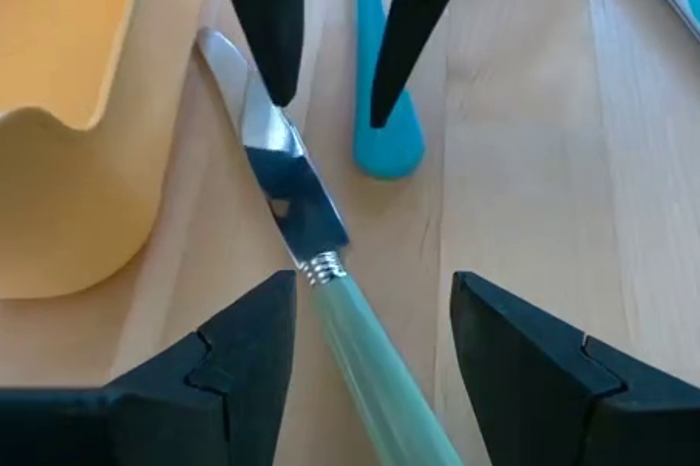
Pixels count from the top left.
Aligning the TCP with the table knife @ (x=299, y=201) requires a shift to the left.
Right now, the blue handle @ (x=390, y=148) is 6cm from the gripper tips.
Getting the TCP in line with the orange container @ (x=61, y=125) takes 7cm left and 4cm up.
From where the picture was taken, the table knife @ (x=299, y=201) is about 16cm away.
